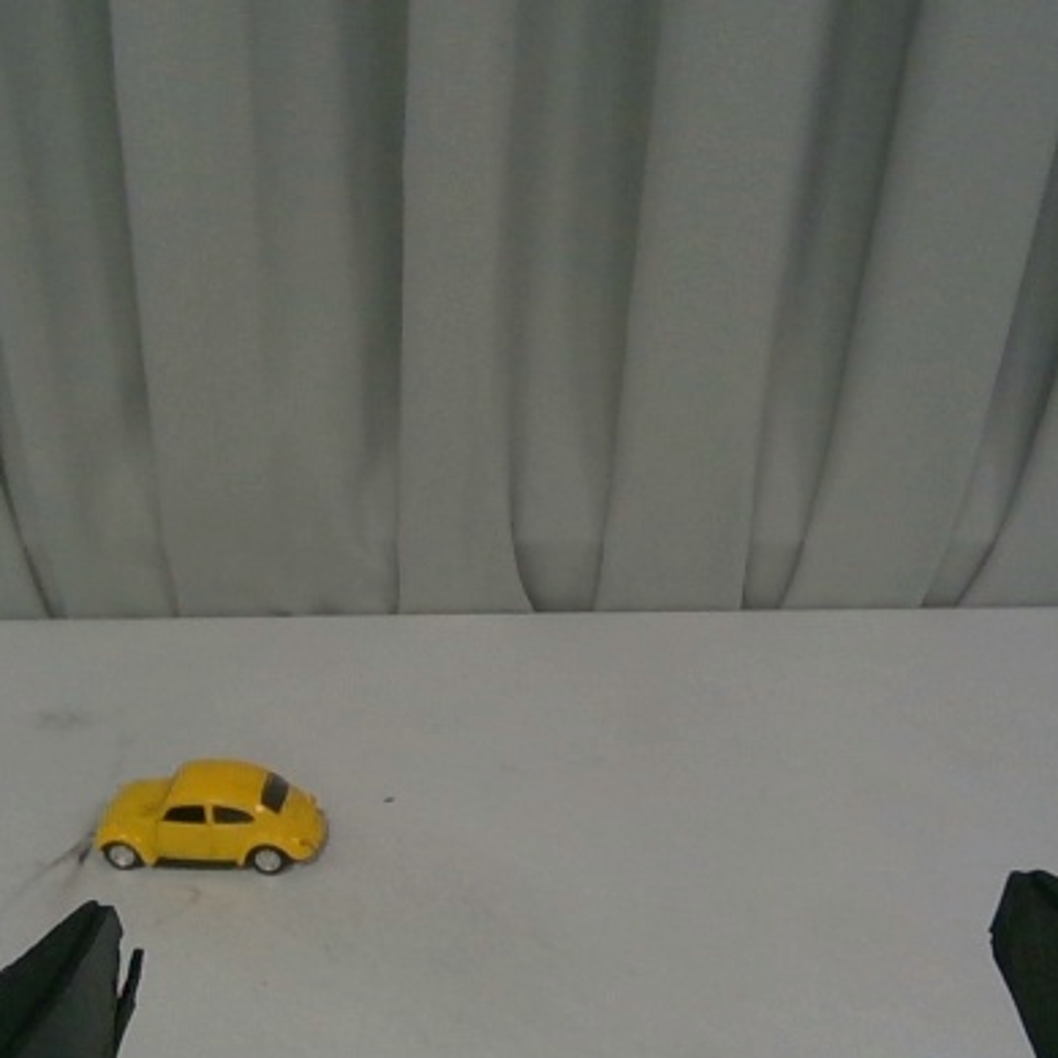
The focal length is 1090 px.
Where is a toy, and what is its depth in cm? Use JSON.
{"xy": [224, 814], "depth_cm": 45.9}
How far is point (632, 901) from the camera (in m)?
0.473
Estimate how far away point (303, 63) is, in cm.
49.9
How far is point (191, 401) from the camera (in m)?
0.581
